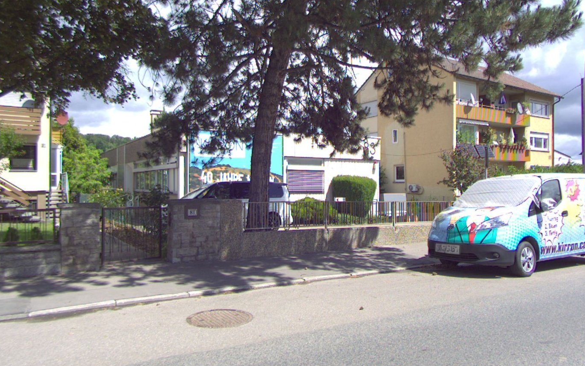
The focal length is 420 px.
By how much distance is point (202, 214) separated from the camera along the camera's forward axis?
8228 mm

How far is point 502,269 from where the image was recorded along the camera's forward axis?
312 inches

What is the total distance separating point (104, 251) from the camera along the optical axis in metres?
8.93

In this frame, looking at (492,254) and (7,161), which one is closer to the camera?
(492,254)

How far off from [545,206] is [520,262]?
1.30 meters

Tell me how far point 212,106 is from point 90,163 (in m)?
24.3

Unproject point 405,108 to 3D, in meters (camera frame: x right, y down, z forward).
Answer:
(2.90, -1.85, 11.00)

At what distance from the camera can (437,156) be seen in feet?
101

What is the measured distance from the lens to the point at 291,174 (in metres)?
22.5

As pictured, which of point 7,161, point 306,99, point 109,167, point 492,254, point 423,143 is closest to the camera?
point 492,254

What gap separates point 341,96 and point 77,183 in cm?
2473

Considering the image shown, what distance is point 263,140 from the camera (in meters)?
10.0

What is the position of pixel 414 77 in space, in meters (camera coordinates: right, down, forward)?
(2.76, -2.29, 9.67)

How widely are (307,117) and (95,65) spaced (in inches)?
247

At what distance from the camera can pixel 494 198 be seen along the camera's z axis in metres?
8.17

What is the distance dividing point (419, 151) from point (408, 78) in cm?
2367

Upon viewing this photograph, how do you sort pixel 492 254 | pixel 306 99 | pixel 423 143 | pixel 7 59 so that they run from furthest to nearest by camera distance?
pixel 423 143, pixel 306 99, pixel 7 59, pixel 492 254

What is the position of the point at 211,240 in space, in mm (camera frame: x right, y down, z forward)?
(-1626, 1094, 8368)

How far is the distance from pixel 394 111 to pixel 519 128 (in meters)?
28.5

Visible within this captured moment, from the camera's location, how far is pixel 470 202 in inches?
332

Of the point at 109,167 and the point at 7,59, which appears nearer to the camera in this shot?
the point at 7,59

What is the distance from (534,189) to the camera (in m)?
8.13
